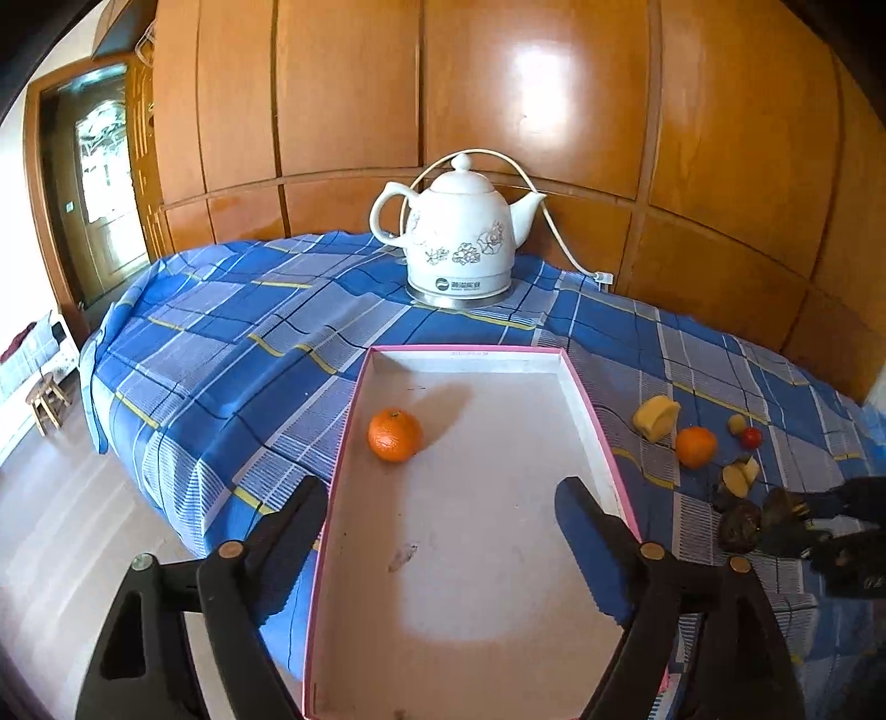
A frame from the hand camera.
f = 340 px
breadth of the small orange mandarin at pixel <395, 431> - 38 millimetres
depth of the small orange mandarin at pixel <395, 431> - 230 millimetres
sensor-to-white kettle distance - 381 millimetres
